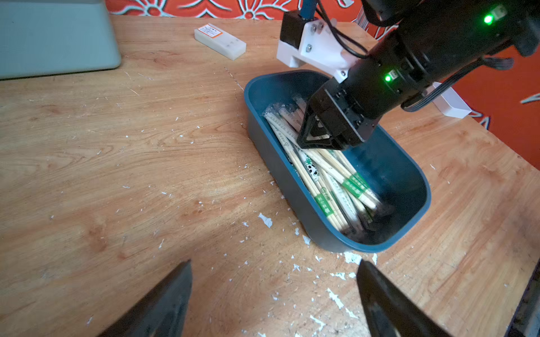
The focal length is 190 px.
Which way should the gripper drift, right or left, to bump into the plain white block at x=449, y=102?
right
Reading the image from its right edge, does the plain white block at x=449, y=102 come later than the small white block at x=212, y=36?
no
